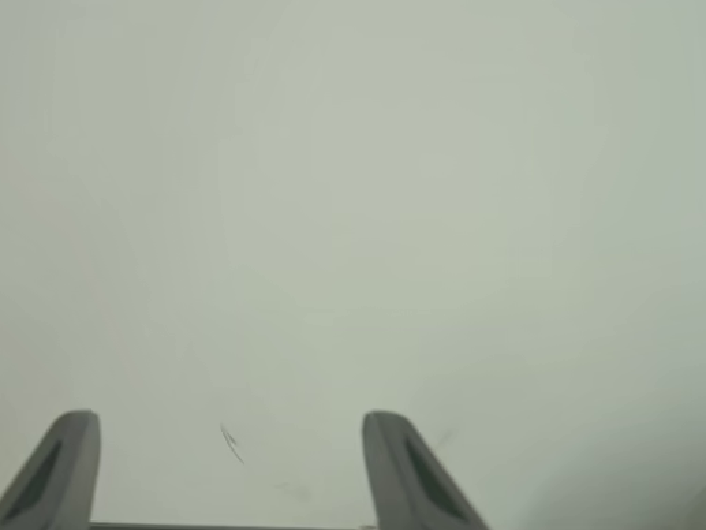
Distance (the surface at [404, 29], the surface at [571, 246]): 29.6 cm
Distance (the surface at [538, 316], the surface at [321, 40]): 38.8 cm
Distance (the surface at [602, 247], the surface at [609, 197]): 5.6 cm
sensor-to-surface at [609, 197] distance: 77.4 cm
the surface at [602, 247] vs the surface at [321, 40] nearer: The surface at [321, 40]
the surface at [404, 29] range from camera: 68.0 cm
